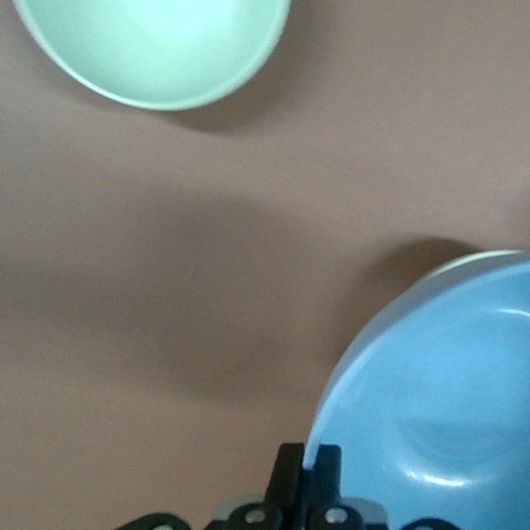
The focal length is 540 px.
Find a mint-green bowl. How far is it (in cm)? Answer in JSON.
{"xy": [162, 32], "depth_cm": 31.1}
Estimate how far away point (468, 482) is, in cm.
20.1
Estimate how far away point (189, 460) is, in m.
0.382
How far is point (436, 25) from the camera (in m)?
0.338
